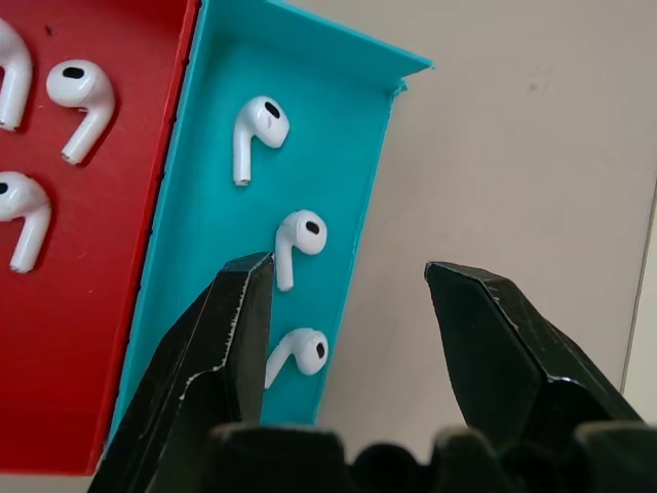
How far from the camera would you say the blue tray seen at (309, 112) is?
Around 0.154 metres
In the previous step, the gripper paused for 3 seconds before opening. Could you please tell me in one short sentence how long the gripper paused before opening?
The gripper paused for 3 seconds.
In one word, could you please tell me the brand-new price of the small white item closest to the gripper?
Unknown
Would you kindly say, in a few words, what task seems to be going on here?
Picking up or sorting earbuds
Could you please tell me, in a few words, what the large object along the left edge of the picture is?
A shallow red tray
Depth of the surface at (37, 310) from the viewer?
Around 0.136 metres
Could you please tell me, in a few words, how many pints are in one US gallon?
Eight pints
